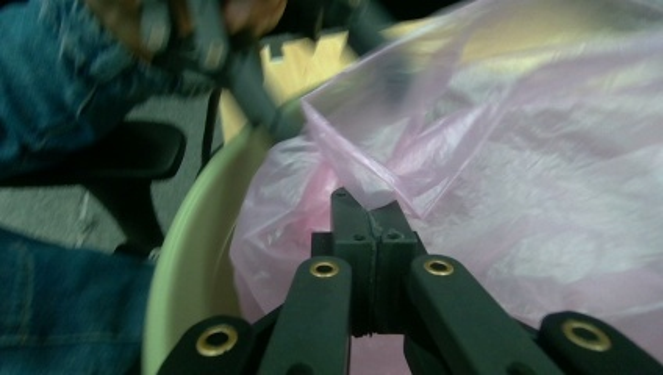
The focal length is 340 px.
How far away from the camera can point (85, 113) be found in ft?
0.984

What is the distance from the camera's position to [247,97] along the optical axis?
159 millimetres

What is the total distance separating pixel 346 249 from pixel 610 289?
0.146m

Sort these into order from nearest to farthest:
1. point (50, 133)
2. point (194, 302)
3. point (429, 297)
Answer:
point (429, 297)
point (194, 302)
point (50, 133)

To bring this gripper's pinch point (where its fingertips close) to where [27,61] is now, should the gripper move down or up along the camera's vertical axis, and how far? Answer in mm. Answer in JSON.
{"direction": "up", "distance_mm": 108}

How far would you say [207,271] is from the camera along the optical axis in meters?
0.134

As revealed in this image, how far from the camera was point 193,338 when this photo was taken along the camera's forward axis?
0.057m

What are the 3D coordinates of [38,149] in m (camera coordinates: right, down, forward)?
(-0.278, -0.038, 0.321)

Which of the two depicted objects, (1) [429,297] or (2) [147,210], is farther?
(2) [147,210]

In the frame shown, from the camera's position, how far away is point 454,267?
0.073m

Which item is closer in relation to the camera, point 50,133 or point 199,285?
point 199,285

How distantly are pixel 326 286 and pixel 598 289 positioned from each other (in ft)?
0.504

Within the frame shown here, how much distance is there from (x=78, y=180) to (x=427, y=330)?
0.437 metres

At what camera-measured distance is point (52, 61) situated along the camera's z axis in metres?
0.265

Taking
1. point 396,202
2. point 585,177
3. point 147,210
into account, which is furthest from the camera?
point 147,210

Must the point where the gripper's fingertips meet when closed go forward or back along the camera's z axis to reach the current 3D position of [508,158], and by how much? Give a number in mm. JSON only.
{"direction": "forward", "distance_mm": 67}

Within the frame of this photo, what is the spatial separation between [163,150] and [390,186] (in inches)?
14.10

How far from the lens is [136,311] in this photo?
0.299 metres

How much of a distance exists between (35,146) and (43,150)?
0.40 inches

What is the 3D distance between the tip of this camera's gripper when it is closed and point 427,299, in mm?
51

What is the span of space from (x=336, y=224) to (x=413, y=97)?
0.107 m

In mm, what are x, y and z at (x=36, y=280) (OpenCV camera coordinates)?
(-232, 73, 266)

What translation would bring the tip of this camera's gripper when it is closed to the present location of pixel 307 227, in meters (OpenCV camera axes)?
(-0.018, 0.007, 0.018)

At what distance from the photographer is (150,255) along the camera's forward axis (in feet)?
1.357

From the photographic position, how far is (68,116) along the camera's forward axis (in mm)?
300

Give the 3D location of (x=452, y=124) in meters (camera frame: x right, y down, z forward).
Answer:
(0.064, -0.033, 0.176)

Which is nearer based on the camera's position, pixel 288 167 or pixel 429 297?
pixel 429 297
